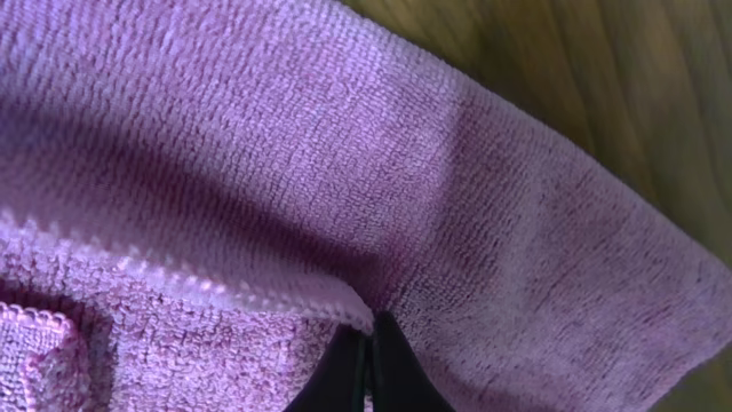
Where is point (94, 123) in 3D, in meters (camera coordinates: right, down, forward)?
(-0.063, -0.019, 0.087)

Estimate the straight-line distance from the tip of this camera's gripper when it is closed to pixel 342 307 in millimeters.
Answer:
10

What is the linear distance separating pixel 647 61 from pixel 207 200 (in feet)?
0.473

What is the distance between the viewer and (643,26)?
117 millimetres

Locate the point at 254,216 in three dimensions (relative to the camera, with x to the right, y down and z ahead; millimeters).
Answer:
(-29, 3, 100)

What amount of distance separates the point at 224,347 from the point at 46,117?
7.2 cm

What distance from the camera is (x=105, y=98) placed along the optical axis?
0.085 meters

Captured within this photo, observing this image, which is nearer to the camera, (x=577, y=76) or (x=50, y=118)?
(x=50, y=118)

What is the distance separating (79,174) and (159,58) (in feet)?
0.110

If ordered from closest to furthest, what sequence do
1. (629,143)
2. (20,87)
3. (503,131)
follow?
(20,87)
(503,131)
(629,143)

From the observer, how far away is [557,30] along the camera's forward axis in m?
0.110

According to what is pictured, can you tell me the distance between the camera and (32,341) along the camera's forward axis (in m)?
0.092

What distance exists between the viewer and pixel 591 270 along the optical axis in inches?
4.97

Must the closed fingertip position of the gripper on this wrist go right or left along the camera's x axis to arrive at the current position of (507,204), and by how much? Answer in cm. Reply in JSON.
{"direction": "right", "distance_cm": 4.4}

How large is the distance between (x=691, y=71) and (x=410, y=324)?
0.129 meters

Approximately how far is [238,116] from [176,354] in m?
0.068

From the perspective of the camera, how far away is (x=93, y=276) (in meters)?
0.093

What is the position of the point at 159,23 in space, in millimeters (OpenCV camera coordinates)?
(-46, -41, 83)

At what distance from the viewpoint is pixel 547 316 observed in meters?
0.128

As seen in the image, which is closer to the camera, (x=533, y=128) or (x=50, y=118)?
(x=50, y=118)

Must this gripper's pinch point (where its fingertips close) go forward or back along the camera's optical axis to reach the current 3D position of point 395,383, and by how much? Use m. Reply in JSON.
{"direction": "back", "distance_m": 0.035}

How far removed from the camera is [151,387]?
105mm

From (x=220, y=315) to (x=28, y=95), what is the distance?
0.068 m

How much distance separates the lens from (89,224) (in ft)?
0.281

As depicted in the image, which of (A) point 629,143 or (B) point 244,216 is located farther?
(A) point 629,143

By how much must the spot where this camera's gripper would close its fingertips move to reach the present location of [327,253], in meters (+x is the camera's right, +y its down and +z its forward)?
(-0.010, -0.021, 0.012)

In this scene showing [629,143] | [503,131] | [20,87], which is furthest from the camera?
[629,143]
